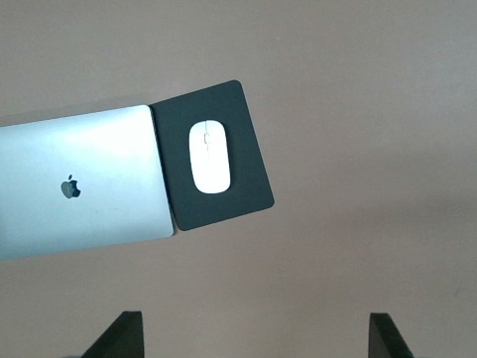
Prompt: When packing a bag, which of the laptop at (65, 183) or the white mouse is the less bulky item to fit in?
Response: The white mouse

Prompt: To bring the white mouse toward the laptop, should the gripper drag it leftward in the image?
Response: Yes

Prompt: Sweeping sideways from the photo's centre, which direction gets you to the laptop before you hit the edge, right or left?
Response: Left

